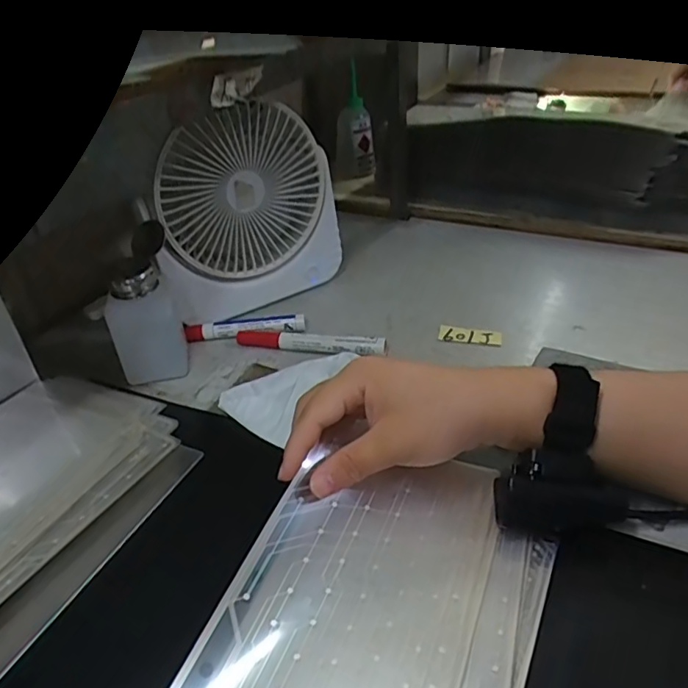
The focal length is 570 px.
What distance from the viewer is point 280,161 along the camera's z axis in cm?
53.9

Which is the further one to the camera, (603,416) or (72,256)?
(72,256)

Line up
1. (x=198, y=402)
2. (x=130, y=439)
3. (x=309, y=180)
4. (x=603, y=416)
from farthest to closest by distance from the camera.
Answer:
(x=309, y=180) > (x=198, y=402) > (x=130, y=439) > (x=603, y=416)

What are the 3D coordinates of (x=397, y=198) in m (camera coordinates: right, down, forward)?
(0.072, -0.197, 0.762)

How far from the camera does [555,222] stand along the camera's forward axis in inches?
29.23

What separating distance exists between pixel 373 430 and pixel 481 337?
8.75 inches

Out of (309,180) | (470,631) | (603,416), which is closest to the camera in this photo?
(470,631)

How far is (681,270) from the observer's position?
609 millimetres

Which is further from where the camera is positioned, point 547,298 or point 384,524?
point 547,298

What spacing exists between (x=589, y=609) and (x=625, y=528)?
6.2cm

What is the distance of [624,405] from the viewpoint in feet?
1.063

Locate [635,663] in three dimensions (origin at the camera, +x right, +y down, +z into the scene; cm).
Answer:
(14.5, 15.8, 28.0)

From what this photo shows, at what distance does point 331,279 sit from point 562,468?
0.348m

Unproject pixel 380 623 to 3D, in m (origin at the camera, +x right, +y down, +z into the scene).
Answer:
(0.019, 0.148, 0.298)

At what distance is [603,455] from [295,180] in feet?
1.258

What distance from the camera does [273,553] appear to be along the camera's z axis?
322mm

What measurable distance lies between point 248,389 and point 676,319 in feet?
1.330

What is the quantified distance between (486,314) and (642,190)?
0.984 feet

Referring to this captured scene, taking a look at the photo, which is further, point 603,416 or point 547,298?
point 547,298

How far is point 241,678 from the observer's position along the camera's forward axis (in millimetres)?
279

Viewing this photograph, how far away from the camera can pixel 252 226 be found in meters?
0.550

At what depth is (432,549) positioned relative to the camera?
0.332 m

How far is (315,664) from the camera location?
28.4 centimetres
